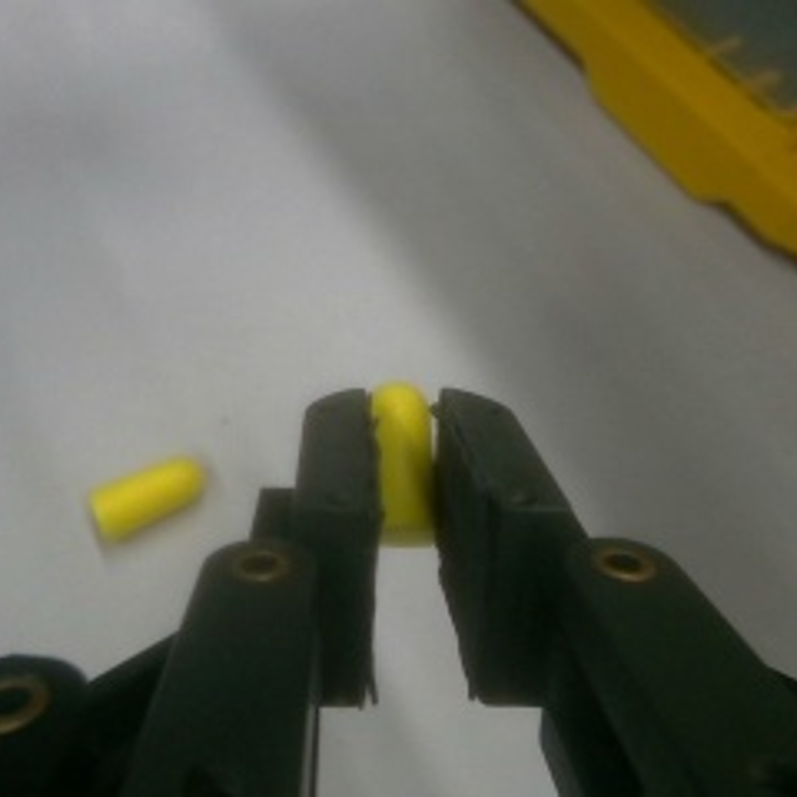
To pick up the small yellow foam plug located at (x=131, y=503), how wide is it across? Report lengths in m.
Around 0.012 m.
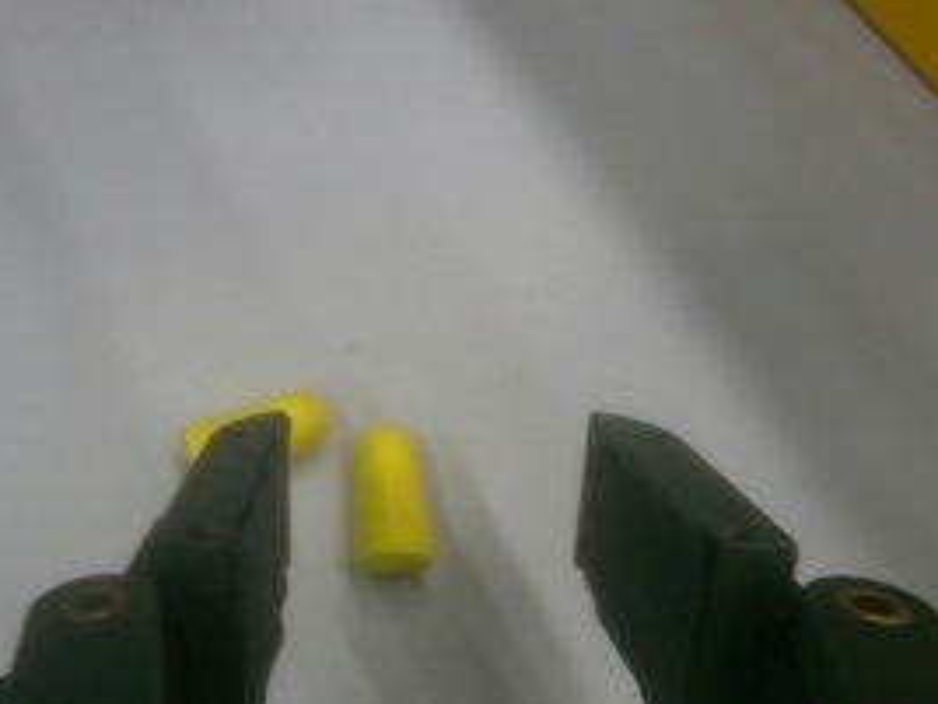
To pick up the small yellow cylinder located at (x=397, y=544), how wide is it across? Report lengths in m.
Around 0.011 m.
